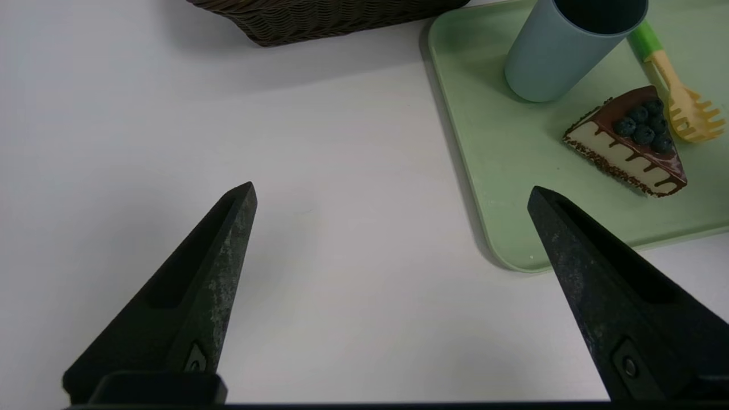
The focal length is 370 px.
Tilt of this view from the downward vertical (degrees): 15
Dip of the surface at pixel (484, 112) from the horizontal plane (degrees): 1
